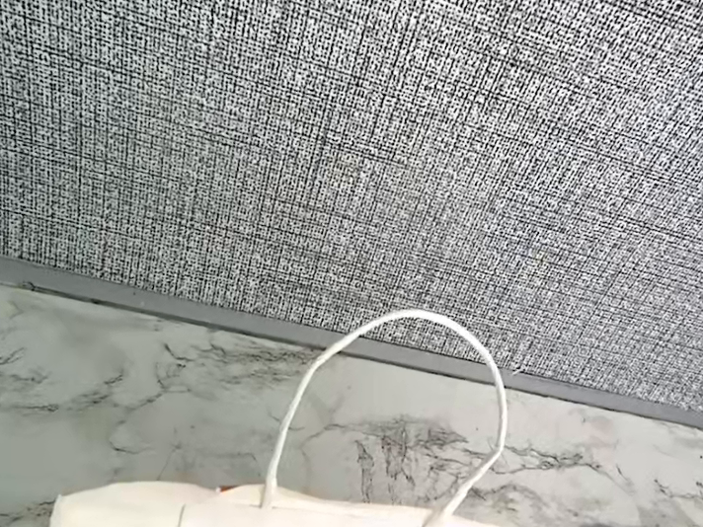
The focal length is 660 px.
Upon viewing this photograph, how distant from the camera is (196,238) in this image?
0.599 meters

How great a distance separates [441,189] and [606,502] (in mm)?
311

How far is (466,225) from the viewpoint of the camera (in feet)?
1.897

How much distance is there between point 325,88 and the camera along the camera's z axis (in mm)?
504

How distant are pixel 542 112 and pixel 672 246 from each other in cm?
19.0

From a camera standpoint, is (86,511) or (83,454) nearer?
(86,511)

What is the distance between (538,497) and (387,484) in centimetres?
14.2

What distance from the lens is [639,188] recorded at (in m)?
0.544

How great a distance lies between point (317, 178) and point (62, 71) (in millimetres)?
204

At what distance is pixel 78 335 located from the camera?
56.8 centimetres

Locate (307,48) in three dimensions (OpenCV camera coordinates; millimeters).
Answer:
(-30, -148, 485)

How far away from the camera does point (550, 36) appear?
46.6cm

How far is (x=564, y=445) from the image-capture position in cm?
62.5

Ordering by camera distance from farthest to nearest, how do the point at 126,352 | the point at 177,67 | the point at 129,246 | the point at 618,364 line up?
the point at 618,364 > the point at 129,246 > the point at 126,352 > the point at 177,67

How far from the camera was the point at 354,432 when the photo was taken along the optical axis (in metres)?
0.575

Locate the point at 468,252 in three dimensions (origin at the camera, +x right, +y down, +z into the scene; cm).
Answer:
(10.9, -1.0, 59.7)

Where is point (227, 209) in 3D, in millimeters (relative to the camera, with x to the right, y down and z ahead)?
(-104, -44, 580)

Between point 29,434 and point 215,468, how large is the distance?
136 mm

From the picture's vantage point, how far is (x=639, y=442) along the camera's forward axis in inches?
25.69

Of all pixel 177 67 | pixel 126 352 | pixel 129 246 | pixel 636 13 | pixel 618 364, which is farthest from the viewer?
pixel 618 364

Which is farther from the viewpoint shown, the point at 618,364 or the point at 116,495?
the point at 618,364

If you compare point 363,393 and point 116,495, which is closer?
point 116,495

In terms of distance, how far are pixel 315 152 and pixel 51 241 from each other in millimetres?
253
